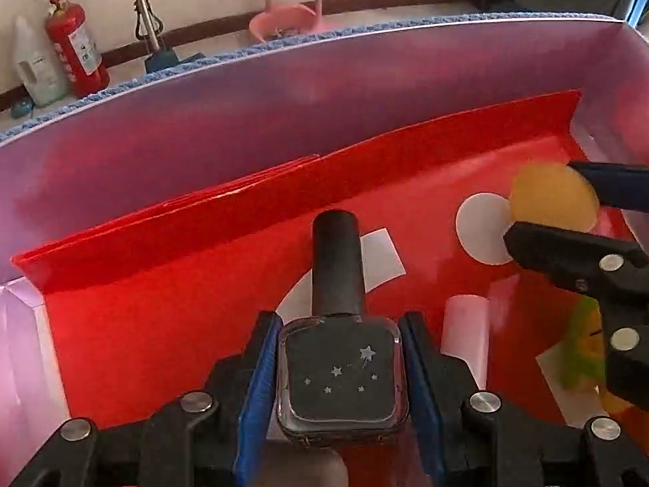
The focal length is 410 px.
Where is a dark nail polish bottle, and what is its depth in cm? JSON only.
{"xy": [339, 387], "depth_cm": 9.9}
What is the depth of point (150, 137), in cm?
10.6
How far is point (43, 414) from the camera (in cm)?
10.8
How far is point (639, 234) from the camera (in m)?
0.168
